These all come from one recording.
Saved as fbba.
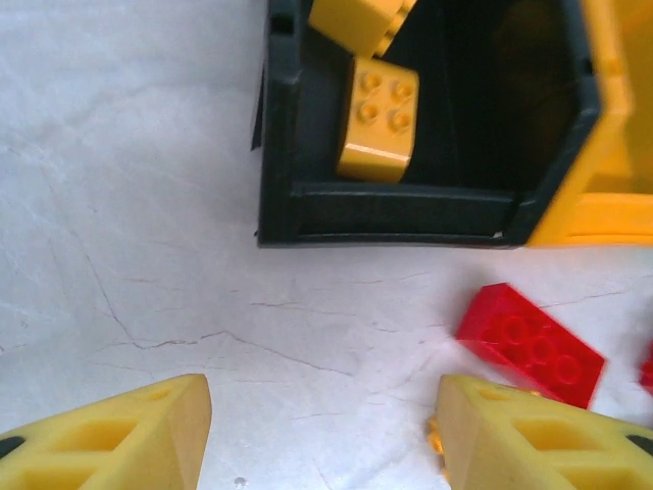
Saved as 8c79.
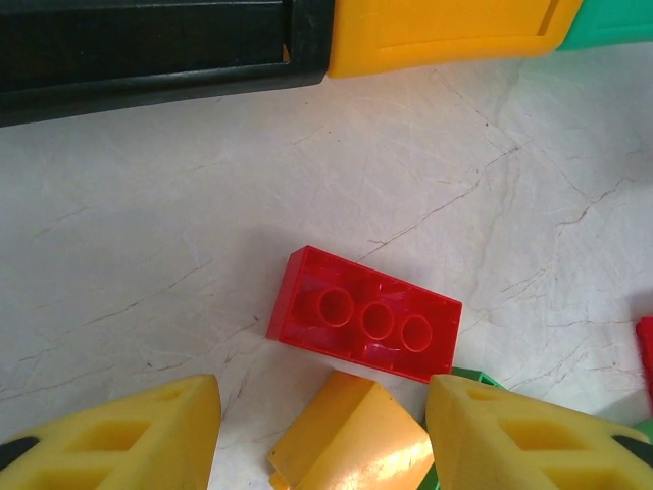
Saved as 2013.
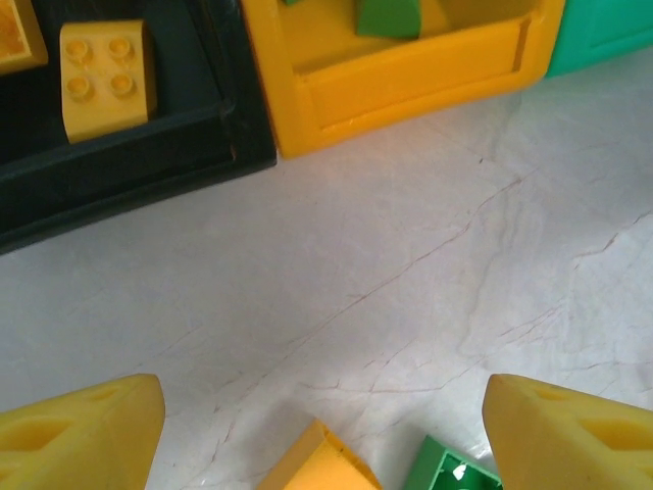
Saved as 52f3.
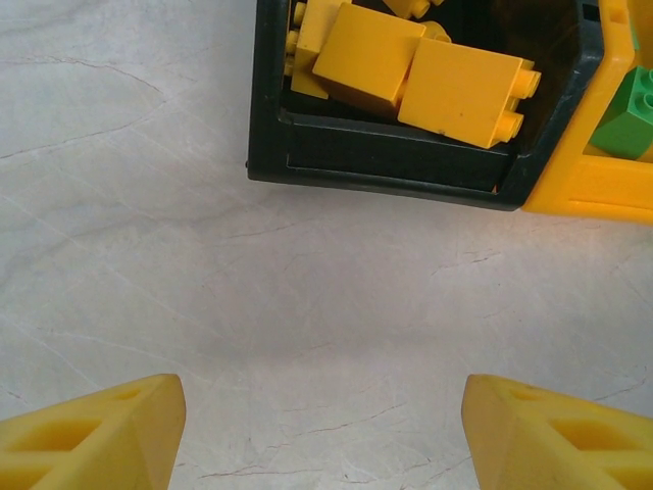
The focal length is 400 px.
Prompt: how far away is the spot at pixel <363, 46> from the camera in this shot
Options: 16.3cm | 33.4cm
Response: 16.3cm

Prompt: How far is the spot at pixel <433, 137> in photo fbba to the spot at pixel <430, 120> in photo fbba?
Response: 0.9cm

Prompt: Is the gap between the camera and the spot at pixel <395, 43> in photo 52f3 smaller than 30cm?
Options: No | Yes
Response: Yes

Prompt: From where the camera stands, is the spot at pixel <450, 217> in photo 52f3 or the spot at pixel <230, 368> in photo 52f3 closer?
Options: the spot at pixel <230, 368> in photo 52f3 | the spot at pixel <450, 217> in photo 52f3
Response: the spot at pixel <230, 368> in photo 52f3

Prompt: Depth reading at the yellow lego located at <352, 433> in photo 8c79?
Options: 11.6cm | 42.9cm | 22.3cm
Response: 11.6cm

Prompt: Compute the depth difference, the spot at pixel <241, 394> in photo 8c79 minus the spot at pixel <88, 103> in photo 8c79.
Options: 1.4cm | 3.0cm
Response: 3.0cm

